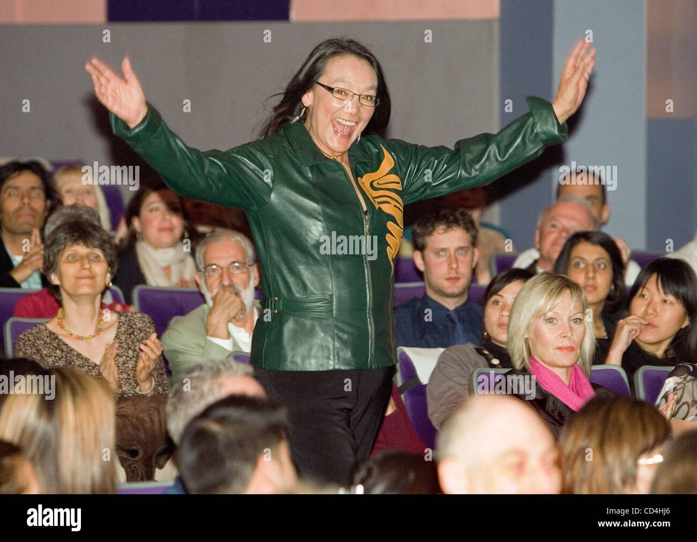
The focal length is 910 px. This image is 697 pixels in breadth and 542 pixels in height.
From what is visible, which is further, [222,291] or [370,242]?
[222,291]

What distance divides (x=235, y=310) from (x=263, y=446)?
1860 mm

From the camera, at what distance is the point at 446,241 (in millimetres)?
3758

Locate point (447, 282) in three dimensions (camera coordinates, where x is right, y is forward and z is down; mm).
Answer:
(404, 3695, 45)

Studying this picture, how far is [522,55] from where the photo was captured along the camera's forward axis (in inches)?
202

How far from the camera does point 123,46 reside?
585 centimetres

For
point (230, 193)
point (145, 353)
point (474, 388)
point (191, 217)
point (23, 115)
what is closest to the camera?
point (230, 193)

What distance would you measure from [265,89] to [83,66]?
46.6 inches

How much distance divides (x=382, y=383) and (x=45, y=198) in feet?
8.79

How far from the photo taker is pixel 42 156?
5949mm

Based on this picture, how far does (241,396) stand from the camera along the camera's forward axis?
63.0 inches

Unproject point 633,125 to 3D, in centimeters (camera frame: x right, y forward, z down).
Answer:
(144, 459, -74)

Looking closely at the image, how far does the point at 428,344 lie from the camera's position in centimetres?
362

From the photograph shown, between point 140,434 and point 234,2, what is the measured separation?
380 centimetres

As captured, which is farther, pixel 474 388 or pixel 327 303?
pixel 474 388

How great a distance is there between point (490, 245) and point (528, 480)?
3.35m

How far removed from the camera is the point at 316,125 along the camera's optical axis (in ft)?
7.30

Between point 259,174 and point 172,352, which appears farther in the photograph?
point 172,352

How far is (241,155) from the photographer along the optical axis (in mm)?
2129

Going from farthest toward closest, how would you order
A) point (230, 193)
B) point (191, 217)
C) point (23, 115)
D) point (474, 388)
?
1. point (23, 115)
2. point (191, 217)
3. point (474, 388)
4. point (230, 193)

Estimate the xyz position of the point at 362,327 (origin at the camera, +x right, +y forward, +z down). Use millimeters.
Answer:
(33, 2127, 132)

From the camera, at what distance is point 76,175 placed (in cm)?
455

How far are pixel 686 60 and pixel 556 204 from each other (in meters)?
1.71
